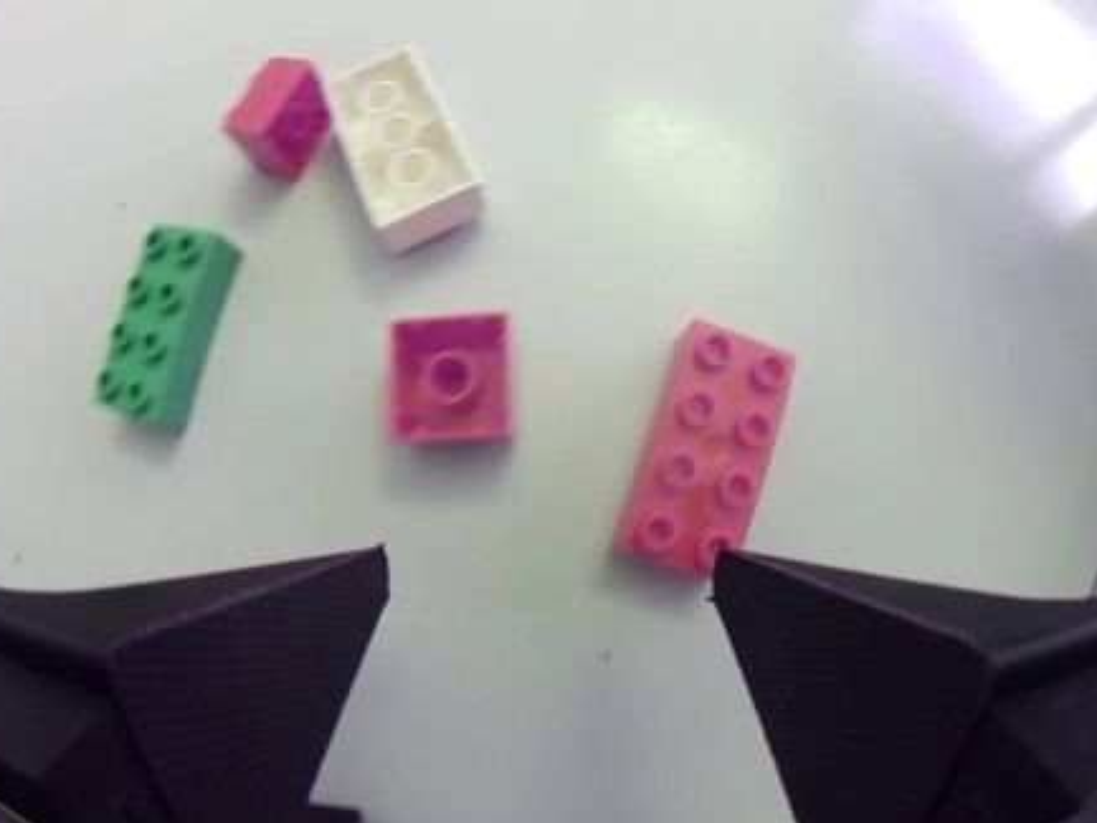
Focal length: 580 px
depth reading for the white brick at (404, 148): 15.2 centimeters
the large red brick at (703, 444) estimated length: 6.4 centimeters
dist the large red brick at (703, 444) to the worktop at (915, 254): 11.4 centimeters
